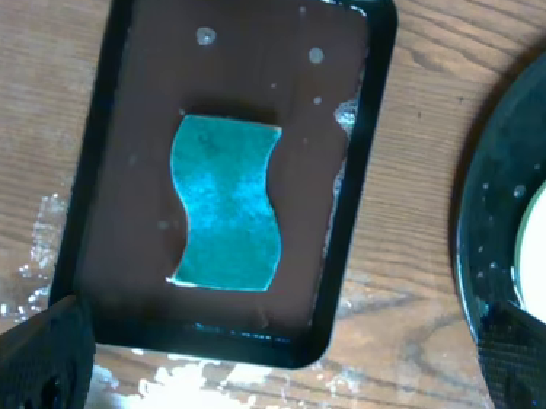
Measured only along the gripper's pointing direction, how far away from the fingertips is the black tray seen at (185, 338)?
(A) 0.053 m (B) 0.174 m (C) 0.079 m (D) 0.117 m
(B) 0.174 m
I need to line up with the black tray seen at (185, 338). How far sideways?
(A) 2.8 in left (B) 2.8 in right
(A) 2.8 in left
